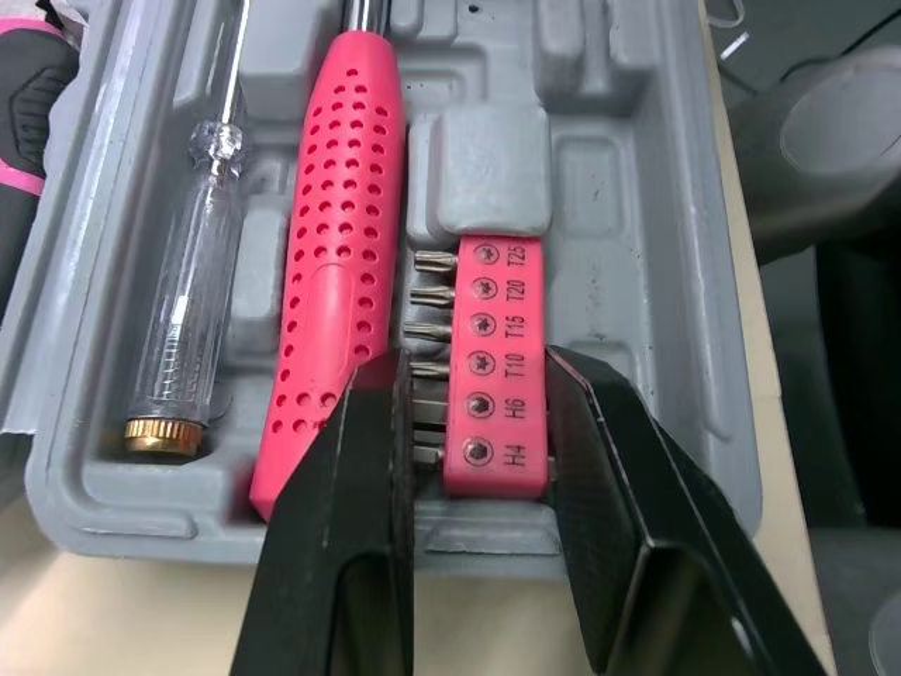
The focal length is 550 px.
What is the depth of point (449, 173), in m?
0.11
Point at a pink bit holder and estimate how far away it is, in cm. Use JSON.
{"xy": [496, 369], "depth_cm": 9.5}
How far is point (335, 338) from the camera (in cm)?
9.5
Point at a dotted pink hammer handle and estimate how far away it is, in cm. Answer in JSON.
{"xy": [331, 282], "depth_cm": 9.8}
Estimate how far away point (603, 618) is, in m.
0.06
